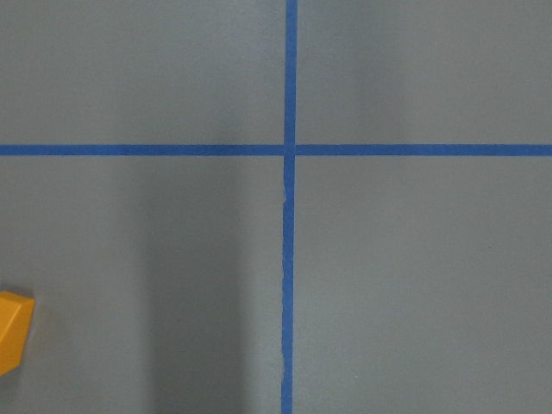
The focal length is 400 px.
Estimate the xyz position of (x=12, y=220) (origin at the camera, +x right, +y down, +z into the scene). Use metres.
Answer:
(-0.241, 0.013, 0.362)

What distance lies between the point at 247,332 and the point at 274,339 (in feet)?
0.08

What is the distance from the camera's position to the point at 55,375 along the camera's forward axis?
36.2 centimetres

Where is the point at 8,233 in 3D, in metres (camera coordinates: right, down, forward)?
(-0.245, 0.025, 0.362)

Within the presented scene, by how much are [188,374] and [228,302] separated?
75 mm

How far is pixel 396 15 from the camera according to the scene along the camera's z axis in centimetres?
35.0

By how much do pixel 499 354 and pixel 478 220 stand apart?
0.12 m

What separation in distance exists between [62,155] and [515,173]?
40.3cm

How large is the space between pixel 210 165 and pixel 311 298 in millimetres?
149

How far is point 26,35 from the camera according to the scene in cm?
36.0

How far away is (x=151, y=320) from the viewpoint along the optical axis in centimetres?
35.9

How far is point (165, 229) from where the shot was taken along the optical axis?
1.174 ft

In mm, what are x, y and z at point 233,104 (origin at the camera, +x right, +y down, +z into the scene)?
(-39, -90, 355)

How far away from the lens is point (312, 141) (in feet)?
1.16

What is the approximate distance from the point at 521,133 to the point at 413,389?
244mm

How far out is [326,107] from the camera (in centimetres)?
35.3

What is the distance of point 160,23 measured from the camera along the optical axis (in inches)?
14.04

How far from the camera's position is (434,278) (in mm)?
351
